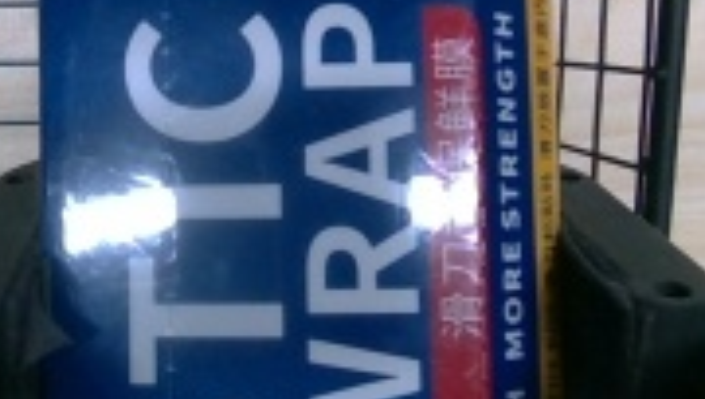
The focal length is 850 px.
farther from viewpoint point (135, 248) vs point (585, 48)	point (585, 48)
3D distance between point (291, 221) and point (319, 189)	0.3 cm
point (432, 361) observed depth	7.0 cm
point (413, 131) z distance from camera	6.8 cm
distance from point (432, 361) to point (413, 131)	1.8 cm
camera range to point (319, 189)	6.8 cm
